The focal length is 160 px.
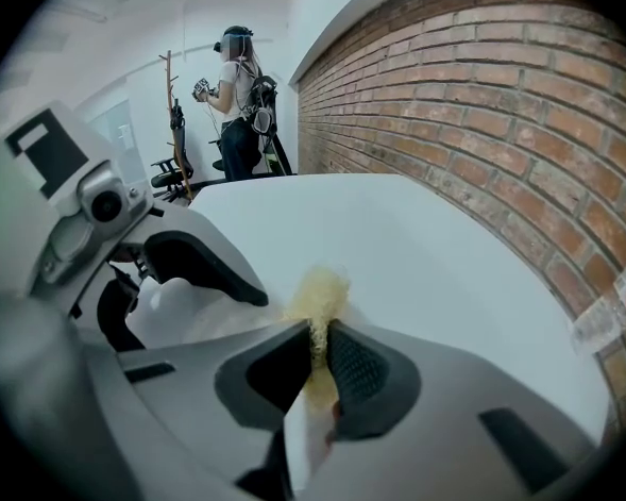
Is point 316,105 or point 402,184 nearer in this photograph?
point 402,184

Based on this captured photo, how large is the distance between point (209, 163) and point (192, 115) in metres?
0.764

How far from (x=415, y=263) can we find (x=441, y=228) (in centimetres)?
13.4

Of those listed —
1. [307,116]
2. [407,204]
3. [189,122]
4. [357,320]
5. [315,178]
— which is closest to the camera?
[357,320]

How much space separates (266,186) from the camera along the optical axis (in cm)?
33.6

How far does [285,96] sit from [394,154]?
7.290ft

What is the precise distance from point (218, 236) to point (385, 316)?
0.152 m

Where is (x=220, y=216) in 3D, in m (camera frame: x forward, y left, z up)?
(0.242, 0.153, 0.054)

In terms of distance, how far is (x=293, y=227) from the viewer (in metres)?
0.225

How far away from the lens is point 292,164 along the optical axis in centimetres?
232.1

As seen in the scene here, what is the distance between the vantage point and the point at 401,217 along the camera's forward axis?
0.257 meters

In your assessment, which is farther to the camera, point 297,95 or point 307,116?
point 297,95

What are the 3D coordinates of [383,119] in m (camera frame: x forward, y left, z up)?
(0.471, -0.267, 0.499)

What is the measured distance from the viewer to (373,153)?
23.07 inches

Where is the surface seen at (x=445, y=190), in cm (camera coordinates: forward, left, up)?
(32.9, -34.9, 15.2)

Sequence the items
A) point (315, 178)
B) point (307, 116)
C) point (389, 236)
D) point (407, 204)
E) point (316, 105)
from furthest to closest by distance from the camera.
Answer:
point (307, 116), point (316, 105), point (315, 178), point (407, 204), point (389, 236)

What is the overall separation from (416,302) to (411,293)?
0.038 feet

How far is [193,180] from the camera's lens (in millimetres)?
2149

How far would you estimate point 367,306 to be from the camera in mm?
138

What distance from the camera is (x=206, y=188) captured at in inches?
13.16

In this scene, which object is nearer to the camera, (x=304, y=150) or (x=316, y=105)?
(x=316, y=105)

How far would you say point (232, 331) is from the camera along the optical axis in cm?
11.6
